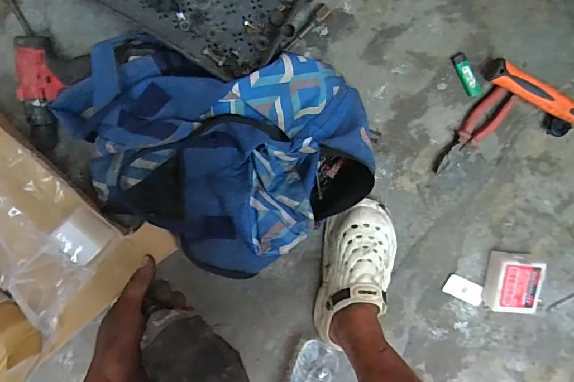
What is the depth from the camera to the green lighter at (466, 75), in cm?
70.5
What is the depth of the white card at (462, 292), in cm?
77.9
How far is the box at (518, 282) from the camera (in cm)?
75.5
